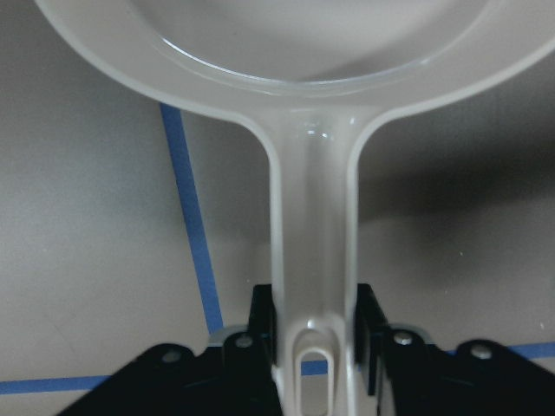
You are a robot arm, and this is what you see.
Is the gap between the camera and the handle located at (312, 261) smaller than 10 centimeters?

nope

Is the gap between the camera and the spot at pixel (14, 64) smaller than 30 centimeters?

yep

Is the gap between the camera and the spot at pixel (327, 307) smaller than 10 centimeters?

nope

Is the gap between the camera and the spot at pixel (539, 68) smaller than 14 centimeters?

nope

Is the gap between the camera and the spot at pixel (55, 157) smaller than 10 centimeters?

nope

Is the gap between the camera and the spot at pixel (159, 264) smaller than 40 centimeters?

yep

